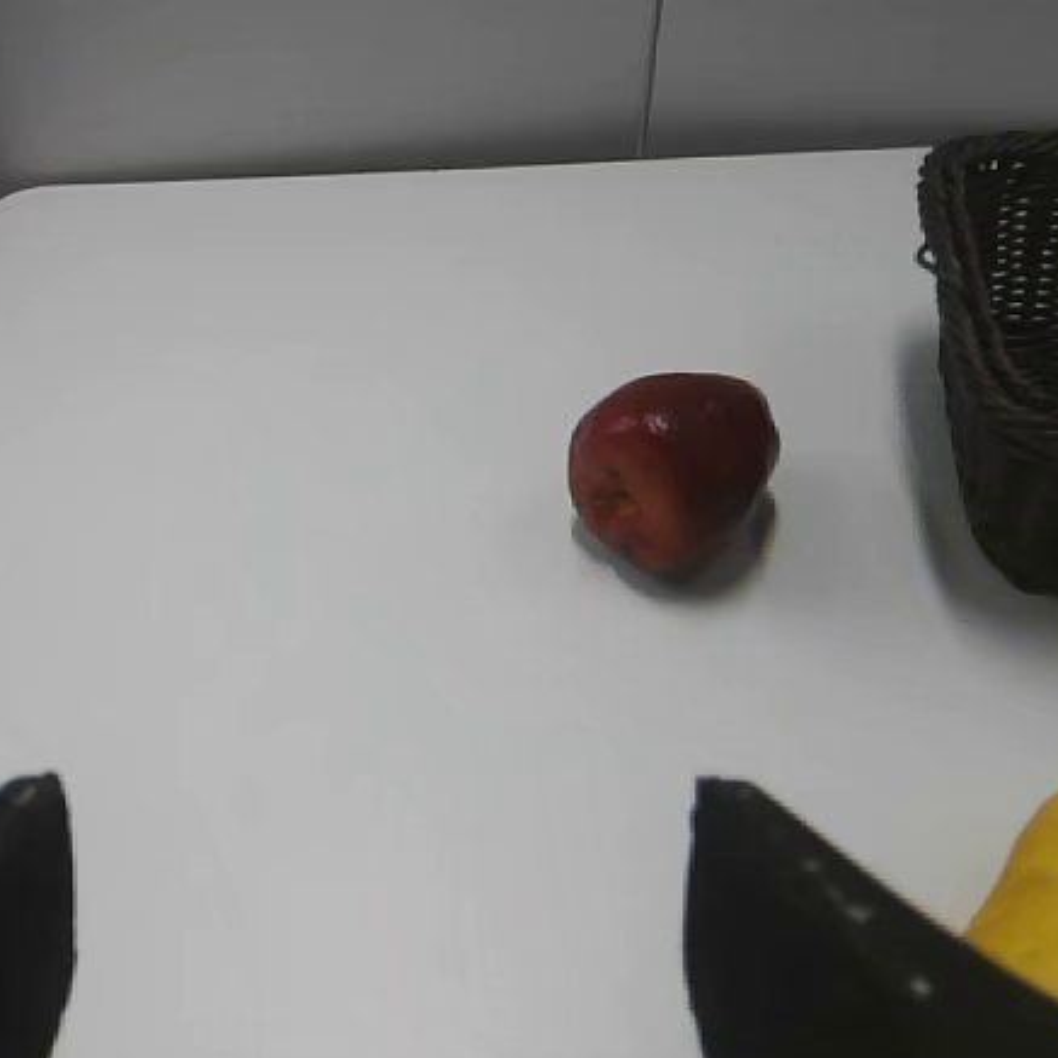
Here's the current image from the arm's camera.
1. Any idea how wide the red fruit is (centimetres)? A rough figure will do.
around 7 cm
